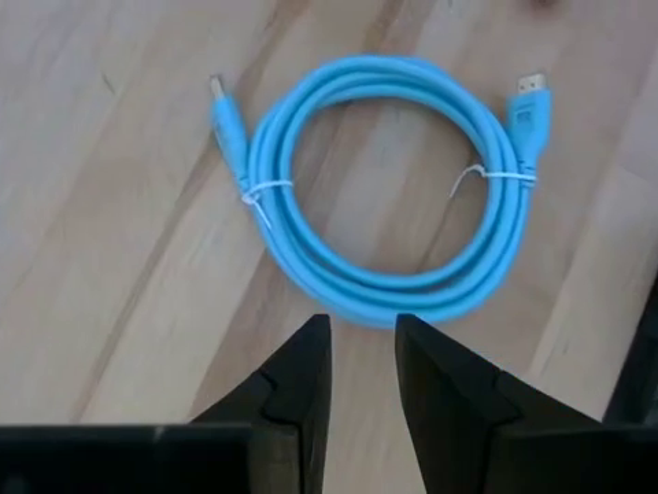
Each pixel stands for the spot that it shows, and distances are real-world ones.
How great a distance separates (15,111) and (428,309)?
0.699 ft

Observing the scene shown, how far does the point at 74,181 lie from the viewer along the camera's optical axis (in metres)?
0.206

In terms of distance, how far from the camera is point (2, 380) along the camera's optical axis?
0.195m

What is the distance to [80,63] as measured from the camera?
0.211 metres

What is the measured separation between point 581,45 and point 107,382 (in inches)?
11.47

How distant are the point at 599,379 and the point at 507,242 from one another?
88 mm

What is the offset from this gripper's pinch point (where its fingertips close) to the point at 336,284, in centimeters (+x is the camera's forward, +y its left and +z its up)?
(8.7, 0.5, 0.4)

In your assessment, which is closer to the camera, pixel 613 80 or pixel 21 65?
pixel 21 65

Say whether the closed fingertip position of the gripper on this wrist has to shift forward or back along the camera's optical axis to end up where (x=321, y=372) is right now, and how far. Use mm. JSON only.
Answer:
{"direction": "back", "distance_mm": 33}

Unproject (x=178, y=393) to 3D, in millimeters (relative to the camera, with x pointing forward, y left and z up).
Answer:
(202, 69, -67)

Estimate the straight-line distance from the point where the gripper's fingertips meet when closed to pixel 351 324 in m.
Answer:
0.104

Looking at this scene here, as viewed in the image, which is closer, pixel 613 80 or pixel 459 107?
pixel 459 107

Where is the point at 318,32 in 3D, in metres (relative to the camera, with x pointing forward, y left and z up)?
(0.223, 0.005, 0.108)

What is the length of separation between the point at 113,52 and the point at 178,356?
0.490 ft

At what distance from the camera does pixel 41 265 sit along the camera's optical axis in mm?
201

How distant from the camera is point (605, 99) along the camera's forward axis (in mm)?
235

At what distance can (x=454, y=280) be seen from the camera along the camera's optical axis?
0.204 meters

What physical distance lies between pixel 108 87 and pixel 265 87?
0.246ft

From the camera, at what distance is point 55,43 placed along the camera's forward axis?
0.210 metres

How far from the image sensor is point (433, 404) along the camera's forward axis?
79mm

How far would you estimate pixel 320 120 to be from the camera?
219mm

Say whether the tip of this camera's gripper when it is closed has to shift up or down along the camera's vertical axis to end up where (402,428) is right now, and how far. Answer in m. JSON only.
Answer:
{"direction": "down", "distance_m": 0.066}

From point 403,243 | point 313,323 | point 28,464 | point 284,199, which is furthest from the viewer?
point 403,243

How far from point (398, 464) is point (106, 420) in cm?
13.7

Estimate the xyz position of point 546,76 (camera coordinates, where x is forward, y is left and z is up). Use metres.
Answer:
(0.233, -0.113, 0.089)

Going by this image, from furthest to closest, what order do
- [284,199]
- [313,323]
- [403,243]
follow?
1. [403,243]
2. [284,199]
3. [313,323]

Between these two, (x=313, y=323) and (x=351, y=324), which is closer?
(x=313, y=323)
